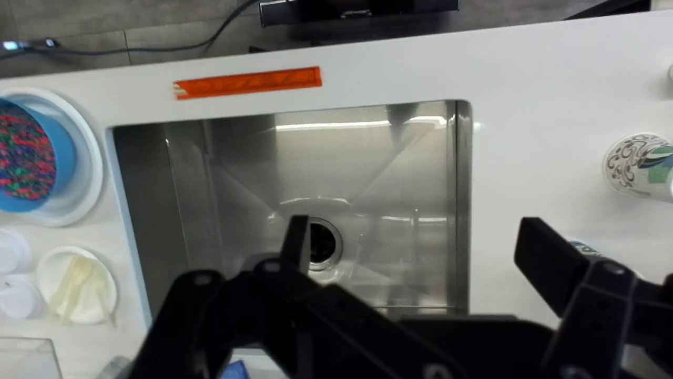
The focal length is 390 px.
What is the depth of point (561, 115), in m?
0.503
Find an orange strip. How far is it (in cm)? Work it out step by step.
Pixel: (247, 83)
Edges: (174, 91), (321, 76)
Apparent span = √((321 - 174)² + (91 - 76)²) = 148 px
Actual span ≈ 22.8 cm
Distance = focal length × actual span / apparent span = 390 × 22.8 / 148 = 60.1 cm
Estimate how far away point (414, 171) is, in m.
0.725
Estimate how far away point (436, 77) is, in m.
0.517
